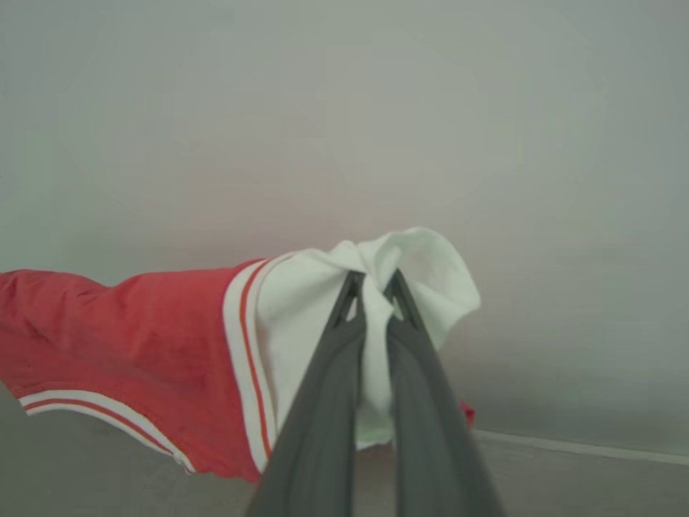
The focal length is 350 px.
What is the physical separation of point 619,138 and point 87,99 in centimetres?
43.1

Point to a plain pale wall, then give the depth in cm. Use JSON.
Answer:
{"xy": [558, 143], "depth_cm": 24.4}

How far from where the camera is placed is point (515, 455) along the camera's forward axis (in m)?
0.239

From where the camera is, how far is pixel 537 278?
31.7 centimetres

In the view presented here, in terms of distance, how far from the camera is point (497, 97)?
0.235 metres

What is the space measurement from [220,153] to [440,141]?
0.621 feet

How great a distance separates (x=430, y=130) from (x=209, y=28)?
0.176m

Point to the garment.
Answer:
(114, 329)

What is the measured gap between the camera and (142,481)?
25.7cm

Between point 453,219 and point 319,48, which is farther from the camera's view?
point 453,219

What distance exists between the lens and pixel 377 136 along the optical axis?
273 millimetres

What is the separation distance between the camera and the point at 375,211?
31.5 cm

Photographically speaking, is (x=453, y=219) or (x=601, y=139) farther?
(x=453, y=219)

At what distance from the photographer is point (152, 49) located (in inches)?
10.68

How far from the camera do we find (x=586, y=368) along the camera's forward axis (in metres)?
0.331

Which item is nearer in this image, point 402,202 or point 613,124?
point 613,124

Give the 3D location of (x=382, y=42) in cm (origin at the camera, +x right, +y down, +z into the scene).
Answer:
(2.6, -14.7, 23.3)

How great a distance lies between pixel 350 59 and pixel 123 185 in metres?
0.265

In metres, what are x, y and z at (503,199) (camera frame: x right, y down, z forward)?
(0.132, -0.049, 0.280)
